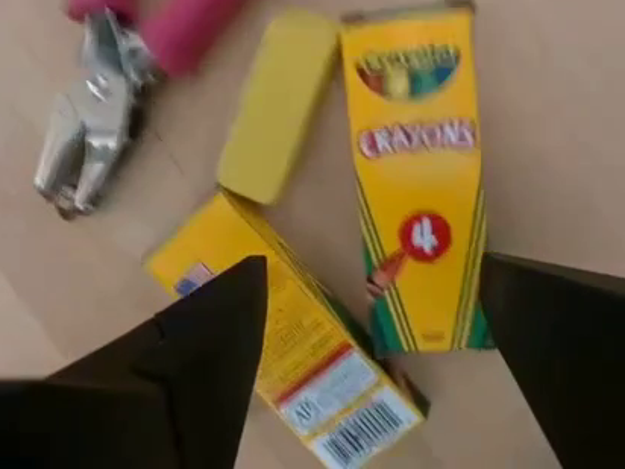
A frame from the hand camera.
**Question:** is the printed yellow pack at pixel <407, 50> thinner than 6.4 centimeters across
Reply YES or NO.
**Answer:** YES

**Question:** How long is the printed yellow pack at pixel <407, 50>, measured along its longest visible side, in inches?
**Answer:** I'd say 4 inches.

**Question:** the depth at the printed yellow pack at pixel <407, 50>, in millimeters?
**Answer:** Around 134 millimeters.

